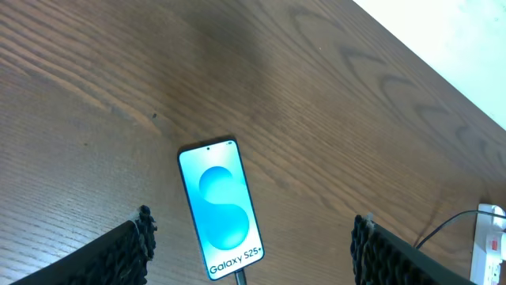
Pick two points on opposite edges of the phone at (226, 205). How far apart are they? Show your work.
Real span ≈ 7.3 cm
Edge pixels: (192, 215), (251, 199)
Span in the image = sqrt((251 - 192)^2 + (215 - 199)^2) = 61 px
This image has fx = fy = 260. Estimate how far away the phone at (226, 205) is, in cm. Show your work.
Distance from the camera = focal length * real span / span in the image = 260 * 7.3 / 61 = 31.1 cm
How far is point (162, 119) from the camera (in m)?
0.296
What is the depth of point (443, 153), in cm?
51.3
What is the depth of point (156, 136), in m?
0.292
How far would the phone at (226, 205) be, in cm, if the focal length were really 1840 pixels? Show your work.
Distance from the camera = focal length * real span / span in the image = 1840 * 7.3 / 61 = 220.2 cm
